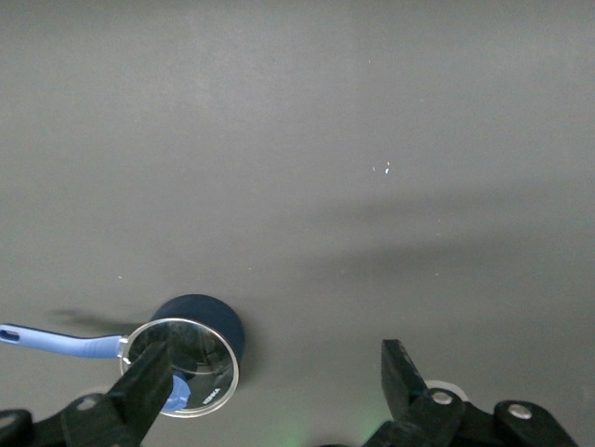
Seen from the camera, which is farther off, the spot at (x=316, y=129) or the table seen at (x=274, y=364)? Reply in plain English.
Comparing the spot at (x=316, y=129) with the table seen at (x=274, y=364), the object at greater depth is the table seen at (x=274, y=364).
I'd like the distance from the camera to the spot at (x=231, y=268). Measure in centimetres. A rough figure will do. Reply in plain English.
Measured from the camera, the spot at (x=231, y=268) is 57 centimetres away.
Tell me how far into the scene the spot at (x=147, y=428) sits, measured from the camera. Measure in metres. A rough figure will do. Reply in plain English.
The distance between the lens and the spot at (x=147, y=428) is 0.13 metres.
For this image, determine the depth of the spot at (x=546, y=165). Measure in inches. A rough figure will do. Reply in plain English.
The spot at (x=546, y=165) appears at a camera distance of 20 inches.
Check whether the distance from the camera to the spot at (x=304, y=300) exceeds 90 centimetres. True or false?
False.
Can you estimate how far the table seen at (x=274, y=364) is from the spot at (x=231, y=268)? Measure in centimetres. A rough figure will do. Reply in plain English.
The real-world distance between the spot at (x=231, y=268) and the table seen at (x=274, y=364) is approximately 19 centimetres.
